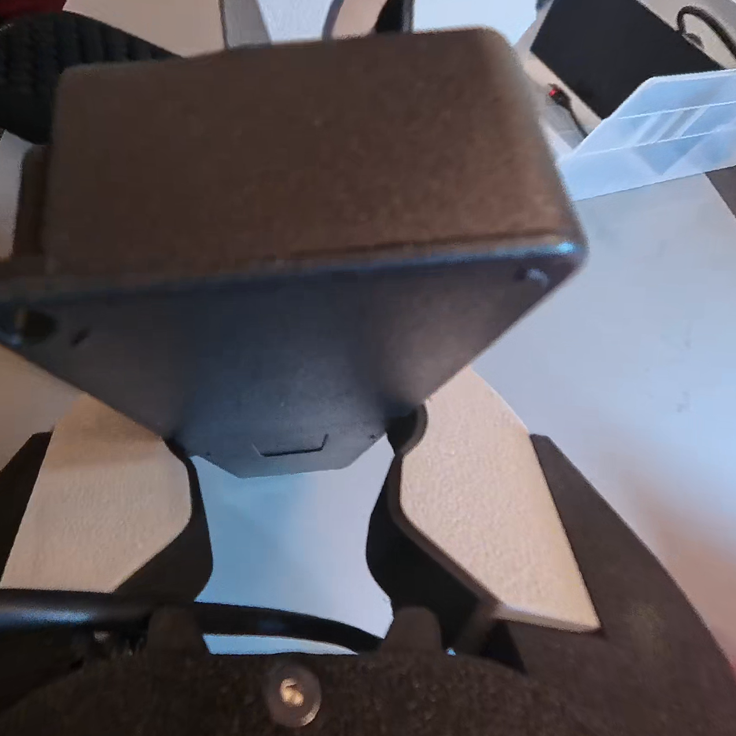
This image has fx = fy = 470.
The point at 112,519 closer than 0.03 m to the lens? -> No
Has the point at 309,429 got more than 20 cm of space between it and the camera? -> No
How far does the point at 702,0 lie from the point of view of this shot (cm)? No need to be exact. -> 49 cm
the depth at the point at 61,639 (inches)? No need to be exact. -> 2 in
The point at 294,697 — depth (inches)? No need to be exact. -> 2 in
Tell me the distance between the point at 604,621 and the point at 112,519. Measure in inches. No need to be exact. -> 3 in
